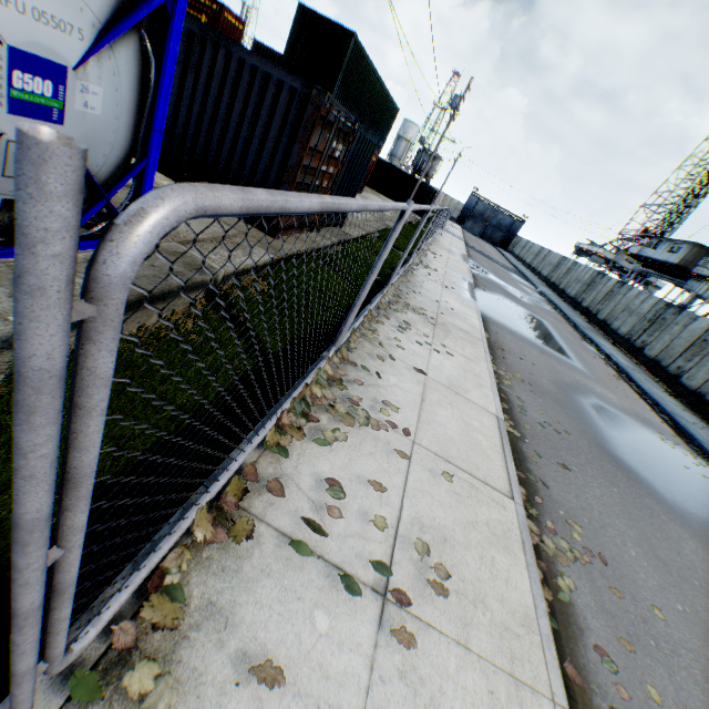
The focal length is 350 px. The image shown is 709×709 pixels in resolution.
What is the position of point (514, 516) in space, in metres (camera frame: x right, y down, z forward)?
(1.76, 1.78, 3.89)

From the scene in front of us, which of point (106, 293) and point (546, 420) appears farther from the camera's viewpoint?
point (546, 420)

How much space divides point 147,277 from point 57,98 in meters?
1.84

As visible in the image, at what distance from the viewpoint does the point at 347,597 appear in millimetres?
2385

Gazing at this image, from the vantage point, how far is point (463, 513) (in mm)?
3564

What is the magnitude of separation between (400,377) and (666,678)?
159 inches

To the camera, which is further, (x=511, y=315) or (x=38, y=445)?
(x=511, y=315)

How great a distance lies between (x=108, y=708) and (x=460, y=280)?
15.5 meters

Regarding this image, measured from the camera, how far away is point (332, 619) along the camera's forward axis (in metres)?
2.23

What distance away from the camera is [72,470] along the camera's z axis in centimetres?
80

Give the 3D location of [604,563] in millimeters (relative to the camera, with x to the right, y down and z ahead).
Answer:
(3009, 2515, 4270)

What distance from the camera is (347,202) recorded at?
159 cm

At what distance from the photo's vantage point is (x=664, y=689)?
319 cm

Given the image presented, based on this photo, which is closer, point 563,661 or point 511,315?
point 563,661

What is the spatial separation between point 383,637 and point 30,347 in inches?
103

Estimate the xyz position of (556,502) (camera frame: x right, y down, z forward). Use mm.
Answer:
(2787, 2039, 4887)

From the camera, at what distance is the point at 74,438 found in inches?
29.8

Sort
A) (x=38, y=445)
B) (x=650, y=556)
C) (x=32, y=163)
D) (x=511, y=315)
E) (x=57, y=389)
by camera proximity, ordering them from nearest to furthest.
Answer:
(x=32, y=163)
(x=57, y=389)
(x=38, y=445)
(x=650, y=556)
(x=511, y=315)

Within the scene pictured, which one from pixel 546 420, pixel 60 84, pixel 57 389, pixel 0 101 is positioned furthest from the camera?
pixel 546 420

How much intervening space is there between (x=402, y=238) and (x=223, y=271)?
1376cm

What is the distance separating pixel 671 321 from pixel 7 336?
2557 centimetres

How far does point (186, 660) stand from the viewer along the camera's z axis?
5.84ft

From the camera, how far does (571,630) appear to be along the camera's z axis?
325 cm
